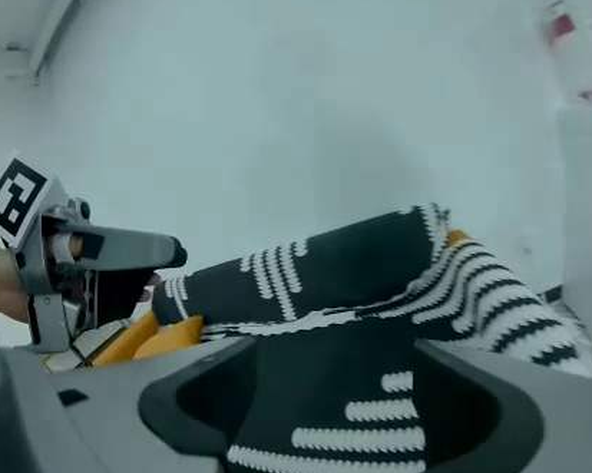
Question: What distance separates the blanket near (351,435) from the camera?
Answer: The range from the camera to the blanket near (351,435) is 36.1 centimetres.

Question: How far from the camera would you say the point at (182,316) is?
Answer: Measured from the camera, the point at (182,316) is 115.8 centimetres away.

Question: From the point at (136,198), how far is the blanket near (351,435)?
Answer: Measured in 3D, the distance from the point at (136,198) to the blanket near (351,435) is 137.2 centimetres.

Question: For this image, determine the depth of the point at (220,231).
Answer: The picture puts the point at (220,231) at a depth of 96.7 centimetres.

Question: How much distance separates the camera from the point at (337,39)?
Answer: From the lens, the point at (337,39) is about 54.5 centimetres away.

Question: What's the camera's distance to the point at (192,152)?
Answer: From where the picture was taken, the point at (192,152) is about 86.3 centimetres away.

Question: Could you work out the distance between the point at (333,369) and the point at (220,231)?
Answer: The distance of the point at (333,369) from the point at (220,231) is about 72.1 centimetres.

Question: distance camera the point at (321,144)
Answer: The camera depth at the point at (321,144) is 69.2 centimetres.

